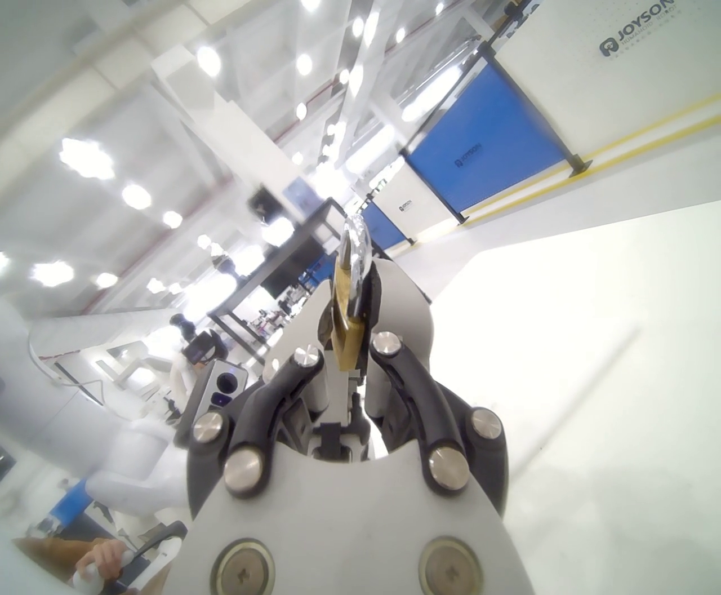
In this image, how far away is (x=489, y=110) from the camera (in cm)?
213.0

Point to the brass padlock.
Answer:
(343, 331)

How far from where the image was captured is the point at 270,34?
10.647ft

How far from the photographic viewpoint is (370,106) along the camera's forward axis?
548.1cm

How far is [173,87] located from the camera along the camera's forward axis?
2.43 metres

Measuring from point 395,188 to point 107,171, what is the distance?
12.142ft

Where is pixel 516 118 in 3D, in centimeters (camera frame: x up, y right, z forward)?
(128.5, 124.6, 202.7)

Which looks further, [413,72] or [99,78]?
[413,72]

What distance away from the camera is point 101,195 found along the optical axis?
3363mm

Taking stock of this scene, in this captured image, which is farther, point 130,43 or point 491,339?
point 130,43

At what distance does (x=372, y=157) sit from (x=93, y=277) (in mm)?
5730

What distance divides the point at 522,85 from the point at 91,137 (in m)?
4.14

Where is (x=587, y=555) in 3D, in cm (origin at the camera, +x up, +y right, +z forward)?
(-19.1, 16.2, 16.4)

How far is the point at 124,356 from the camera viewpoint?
535.9 centimetres

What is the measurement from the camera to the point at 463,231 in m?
3.16

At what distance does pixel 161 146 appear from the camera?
3.50 m

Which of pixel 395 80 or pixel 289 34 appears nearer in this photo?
pixel 289 34

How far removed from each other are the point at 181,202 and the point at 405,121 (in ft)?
15.04
